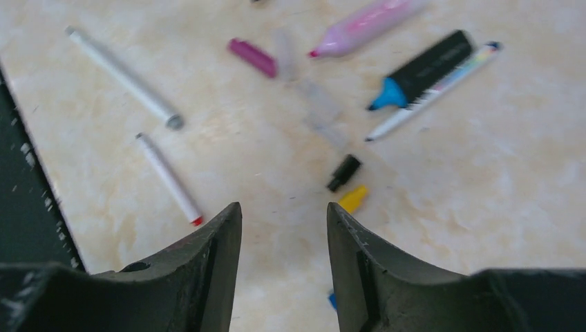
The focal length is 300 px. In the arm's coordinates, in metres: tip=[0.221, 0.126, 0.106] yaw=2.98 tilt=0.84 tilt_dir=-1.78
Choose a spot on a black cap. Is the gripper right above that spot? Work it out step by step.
Black cap: at (343, 173)
Going straight down, the gripper lands at: (280, 189)
Error right in the picture ≈ 0.049 m
Error up in the picture ≈ 0.014 m
Picture right, in the arm's axes = (cos(yaw), sin(yaw)) = (cos(2.98), sin(2.98)) = (-0.987, 0.161)
Picture up, in the arm's axes = (-sin(yaw), cos(yaw)) = (-0.161, -0.987)
Move = error right × picture right + error up × picture up = 0.049 × (-0.987, 0.161) + 0.014 × (-0.161, -0.987) = (-0.051, -0.006) m
New position = tip + move = (0.221, 0.126) + (-0.051, -0.006) = (0.170, 0.120) m
Length of the move = √((-0.051)² + (-0.006)²) = 0.051 m
Lined up (within 0.02 m)? 0.051 ≥ 0.02, so no
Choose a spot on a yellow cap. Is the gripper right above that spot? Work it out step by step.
Yellow cap: at (352, 199)
Going straight down, the gripper lands at: (280, 189)
Error right in the picture ≈ 0.057 m
Error up in the picture ≈ -0.007 m
Picture right, in the arm's axes = (cos(yaw), sin(yaw)) = (cos(2.98), sin(2.98)) = (-0.987, 0.161)
Picture up, in the arm's axes = (-sin(yaw), cos(yaw)) = (-0.161, -0.987)
Move = error right × picture right + error up × picture up = 0.057 × (-0.987, 0.161) + (-0.007) × (-0.161, -0.987) = (-0.055, 0.016) m
New position = tip + move = (0.221, 0.126) + (-0.055, 0.016) = (0.166, 0.142) m
Length of the move = √((-0.055)² + 0.016²) = 0.057 m
Lined up (within 0.02 m)? 0.057 ≥ 0.02, so no
